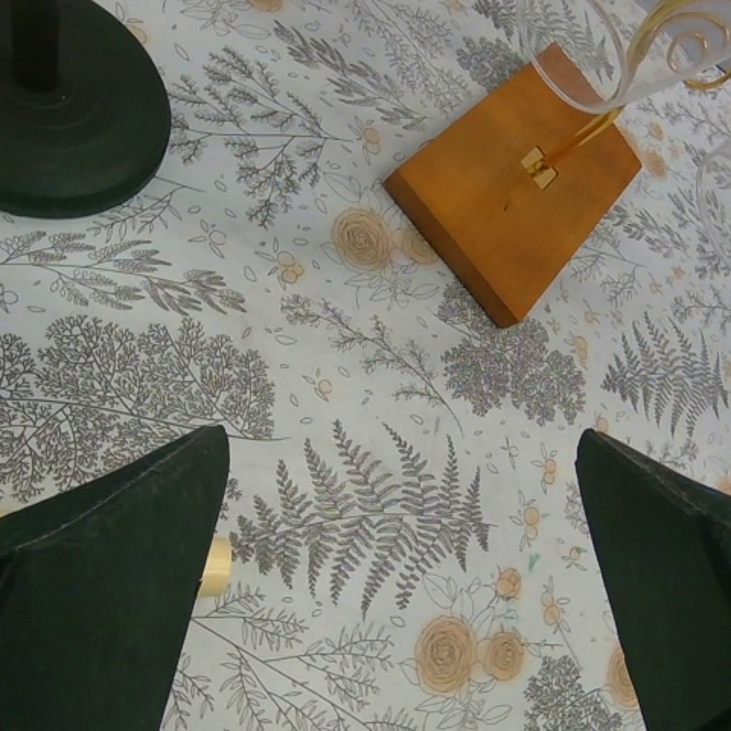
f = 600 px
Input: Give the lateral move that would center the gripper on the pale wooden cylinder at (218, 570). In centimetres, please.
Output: 7.8 cm to the left
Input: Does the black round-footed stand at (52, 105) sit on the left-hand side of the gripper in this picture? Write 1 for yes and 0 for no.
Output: 1
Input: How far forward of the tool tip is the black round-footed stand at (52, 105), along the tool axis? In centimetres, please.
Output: 17.7 cm
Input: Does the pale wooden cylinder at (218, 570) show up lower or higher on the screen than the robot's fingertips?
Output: lower
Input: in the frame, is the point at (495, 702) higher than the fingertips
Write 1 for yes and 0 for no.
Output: 0
